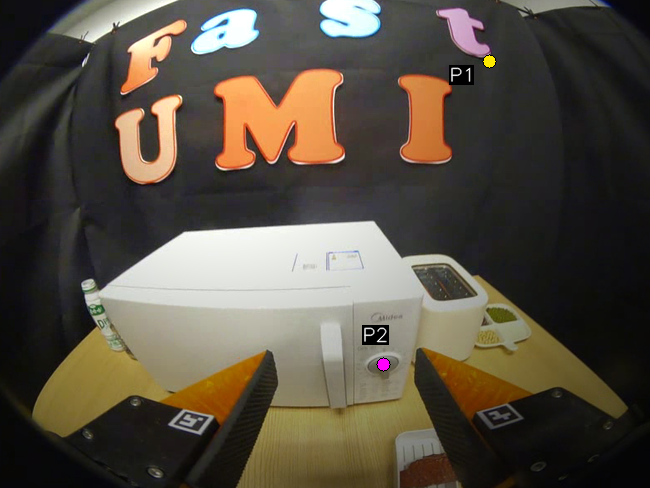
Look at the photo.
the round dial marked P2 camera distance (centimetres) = 28.1
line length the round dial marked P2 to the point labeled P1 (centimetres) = 95.0
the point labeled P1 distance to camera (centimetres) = 52.5
